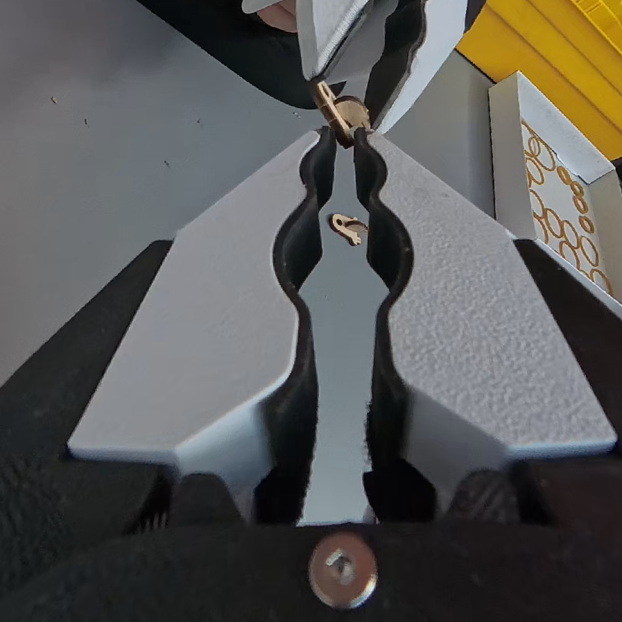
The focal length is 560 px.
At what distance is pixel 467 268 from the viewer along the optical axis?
89mm

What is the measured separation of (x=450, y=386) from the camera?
0.074 meters

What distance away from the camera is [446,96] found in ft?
1.356

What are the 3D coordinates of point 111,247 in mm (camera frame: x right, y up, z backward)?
(-73, 26, -211)

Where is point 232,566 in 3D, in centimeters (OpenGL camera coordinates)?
(-0.7, -2.2, -5.8)

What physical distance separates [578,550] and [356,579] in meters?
0.021

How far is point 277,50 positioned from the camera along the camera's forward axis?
0.889 feet

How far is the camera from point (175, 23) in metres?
0.253

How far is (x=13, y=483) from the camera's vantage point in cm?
6.9

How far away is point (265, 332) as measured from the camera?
0.082 m

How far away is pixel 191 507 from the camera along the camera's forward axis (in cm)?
6.5

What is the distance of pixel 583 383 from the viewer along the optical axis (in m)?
0.073

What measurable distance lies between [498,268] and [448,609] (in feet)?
0.165

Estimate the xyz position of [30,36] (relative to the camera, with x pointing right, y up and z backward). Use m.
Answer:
(-0.110, 0.109, -0.209)
